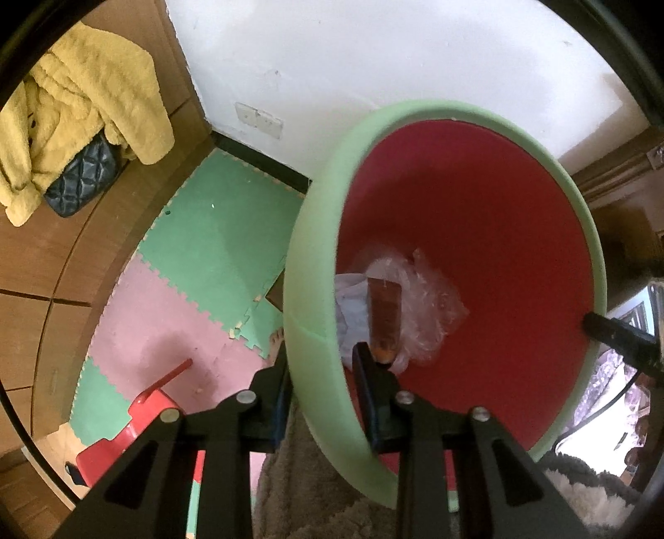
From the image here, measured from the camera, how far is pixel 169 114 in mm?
576

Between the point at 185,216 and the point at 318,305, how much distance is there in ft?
3.281

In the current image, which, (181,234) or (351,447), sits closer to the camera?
(351,447)

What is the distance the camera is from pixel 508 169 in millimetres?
130

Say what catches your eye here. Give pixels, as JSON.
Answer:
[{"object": "yellow fleece garment", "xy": [83, 120]}, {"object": "black quilted bag", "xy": [81, 182]}]

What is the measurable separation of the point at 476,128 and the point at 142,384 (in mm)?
1156

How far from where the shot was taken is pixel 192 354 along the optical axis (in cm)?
81.2

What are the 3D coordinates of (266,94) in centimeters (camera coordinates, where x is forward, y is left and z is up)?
(49.5, 13.7, 47.4)

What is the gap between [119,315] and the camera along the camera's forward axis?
0.787m

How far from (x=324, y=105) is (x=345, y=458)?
56.9 centimetres

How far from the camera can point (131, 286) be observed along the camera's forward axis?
810mm

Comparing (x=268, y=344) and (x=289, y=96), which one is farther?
(x=268, y=344)

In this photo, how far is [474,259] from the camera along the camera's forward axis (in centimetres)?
20.6

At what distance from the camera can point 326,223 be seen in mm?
85

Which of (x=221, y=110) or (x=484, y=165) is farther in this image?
(x=221, y=110)

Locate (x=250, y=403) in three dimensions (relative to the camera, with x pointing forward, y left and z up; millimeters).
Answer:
(73, 23, -39)

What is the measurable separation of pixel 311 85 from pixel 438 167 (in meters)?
0.418

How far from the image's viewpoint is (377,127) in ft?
0.339
